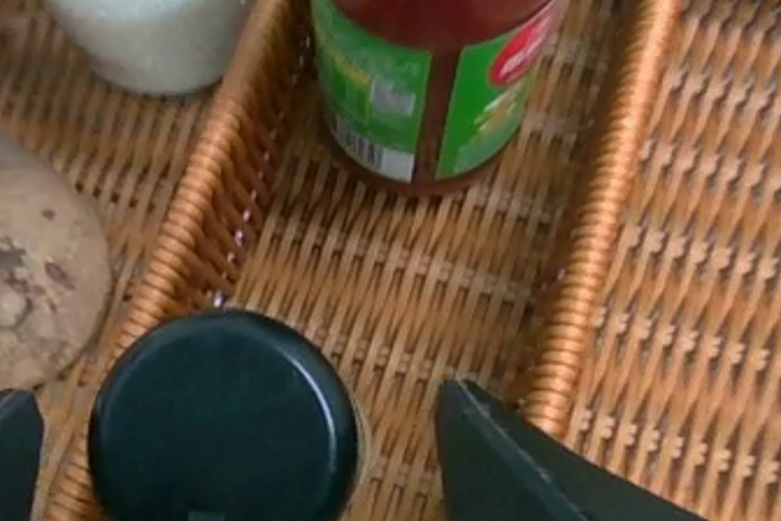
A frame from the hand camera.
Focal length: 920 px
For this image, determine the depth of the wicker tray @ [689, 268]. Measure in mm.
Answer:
234 mm.
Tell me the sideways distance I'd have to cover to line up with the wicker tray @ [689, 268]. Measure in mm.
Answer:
Right 114 mm.
